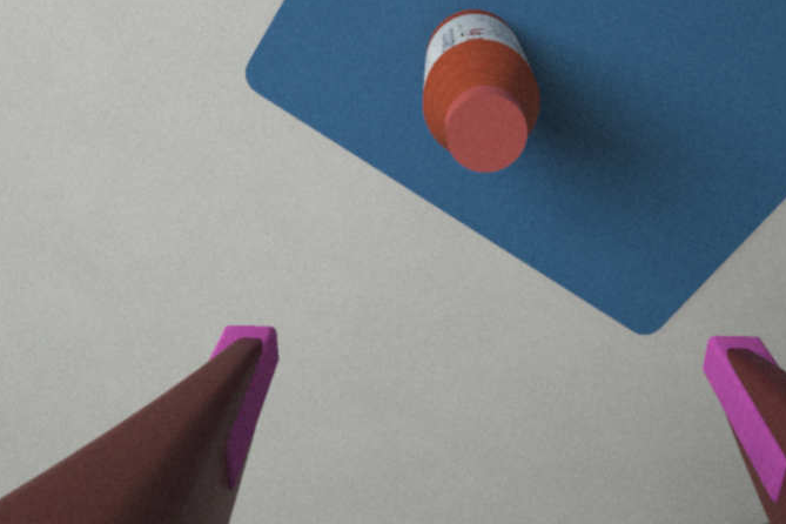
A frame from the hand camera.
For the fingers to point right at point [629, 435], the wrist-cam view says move down.
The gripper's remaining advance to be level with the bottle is 16.2 cm.
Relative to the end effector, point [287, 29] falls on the left.
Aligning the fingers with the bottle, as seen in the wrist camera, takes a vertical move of 0.5 cm up.
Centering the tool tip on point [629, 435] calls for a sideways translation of 11.8 cm right.
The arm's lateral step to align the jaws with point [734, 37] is 14.3 cm right.
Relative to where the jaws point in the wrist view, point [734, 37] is 0.2 cm up.
